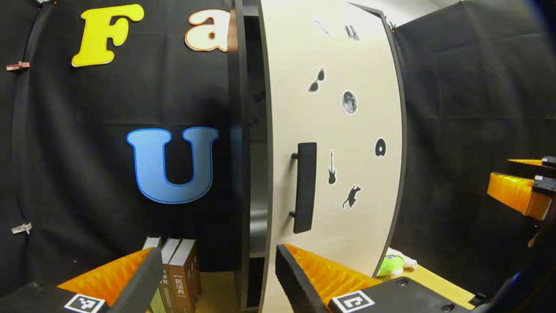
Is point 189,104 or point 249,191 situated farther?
point 189,104

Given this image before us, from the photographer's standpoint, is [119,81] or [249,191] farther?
[119,81]

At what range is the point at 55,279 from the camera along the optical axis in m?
0.472

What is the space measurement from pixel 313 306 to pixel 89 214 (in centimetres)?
85.1

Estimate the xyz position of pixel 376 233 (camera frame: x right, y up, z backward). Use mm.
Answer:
(236, -199, -479)

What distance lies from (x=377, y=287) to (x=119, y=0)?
3.557 feet

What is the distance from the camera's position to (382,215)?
18.69 inches

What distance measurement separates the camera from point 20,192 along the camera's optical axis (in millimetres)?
412

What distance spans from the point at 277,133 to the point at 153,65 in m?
0.612

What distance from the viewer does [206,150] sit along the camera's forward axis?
2.503 feet

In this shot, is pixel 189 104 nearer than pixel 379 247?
No

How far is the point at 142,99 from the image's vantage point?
656 mm

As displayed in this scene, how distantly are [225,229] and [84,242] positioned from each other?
1.807 ft

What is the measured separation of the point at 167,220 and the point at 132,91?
21.07 inches

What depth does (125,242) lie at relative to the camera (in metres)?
0.669

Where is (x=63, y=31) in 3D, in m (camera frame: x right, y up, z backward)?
(-0.741, 0.526, -0.450)

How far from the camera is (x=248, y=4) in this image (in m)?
0.396

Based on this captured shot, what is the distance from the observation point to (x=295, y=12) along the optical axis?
33.3 cm

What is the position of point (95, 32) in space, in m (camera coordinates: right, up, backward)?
(-0.619, 0.511, -0.526)

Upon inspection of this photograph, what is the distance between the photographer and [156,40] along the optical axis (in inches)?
25.53

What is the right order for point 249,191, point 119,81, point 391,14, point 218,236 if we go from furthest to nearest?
point 391,14
point 218,236
point 119,81
point 249,191

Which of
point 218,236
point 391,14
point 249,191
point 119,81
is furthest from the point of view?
point 391,14

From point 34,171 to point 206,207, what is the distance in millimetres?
652
